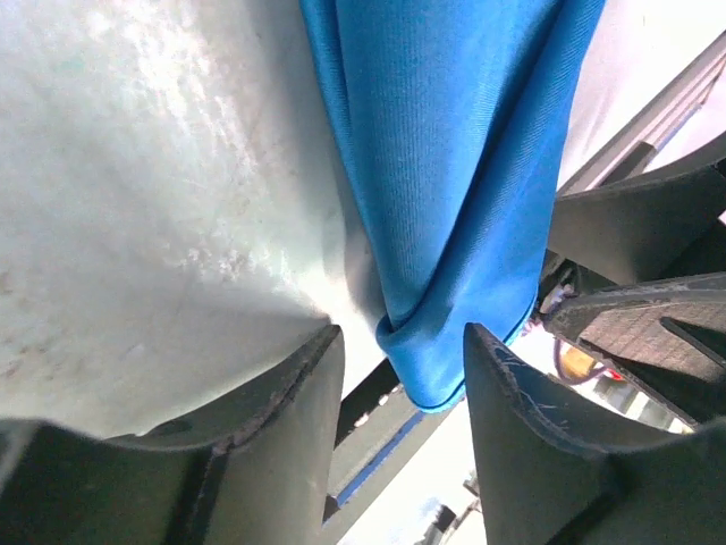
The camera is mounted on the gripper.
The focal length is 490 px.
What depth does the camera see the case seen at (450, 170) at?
~4.2 in

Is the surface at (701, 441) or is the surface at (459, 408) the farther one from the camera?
the surface at (459, 408)

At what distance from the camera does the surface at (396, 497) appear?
~14.0 in

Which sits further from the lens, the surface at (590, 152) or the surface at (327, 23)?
the surface at (590, 152)

